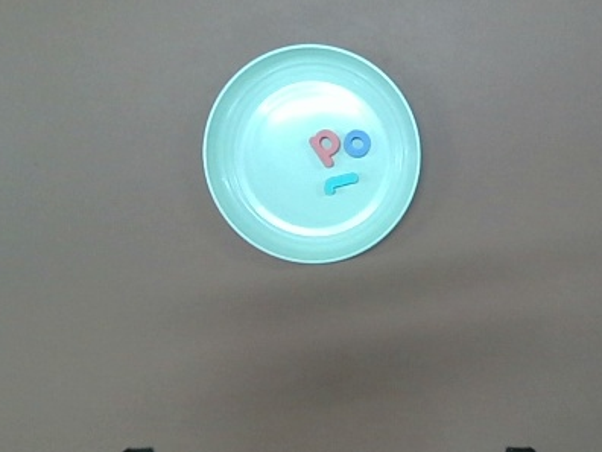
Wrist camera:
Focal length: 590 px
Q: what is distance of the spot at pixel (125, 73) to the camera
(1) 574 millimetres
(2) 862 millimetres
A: (1) 574 millimetres
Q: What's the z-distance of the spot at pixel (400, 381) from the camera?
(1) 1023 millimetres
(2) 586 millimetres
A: (2) 586 millimetres
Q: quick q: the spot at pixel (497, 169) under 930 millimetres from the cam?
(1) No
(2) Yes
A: (2) Yes
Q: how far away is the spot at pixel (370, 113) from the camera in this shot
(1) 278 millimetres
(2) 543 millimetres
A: (2) 543 millimetres
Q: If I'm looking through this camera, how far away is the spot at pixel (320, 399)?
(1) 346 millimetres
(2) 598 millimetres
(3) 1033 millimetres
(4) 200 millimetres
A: (2) 598 millimetres
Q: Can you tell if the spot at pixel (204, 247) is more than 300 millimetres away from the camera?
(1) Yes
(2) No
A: (1) Yes
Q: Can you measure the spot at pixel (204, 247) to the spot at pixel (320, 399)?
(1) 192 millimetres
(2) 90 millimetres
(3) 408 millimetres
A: (1) 192 millimetres
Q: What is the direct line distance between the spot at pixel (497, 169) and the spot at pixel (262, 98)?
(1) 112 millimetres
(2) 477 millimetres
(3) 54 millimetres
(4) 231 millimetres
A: (4) 231 millimetres
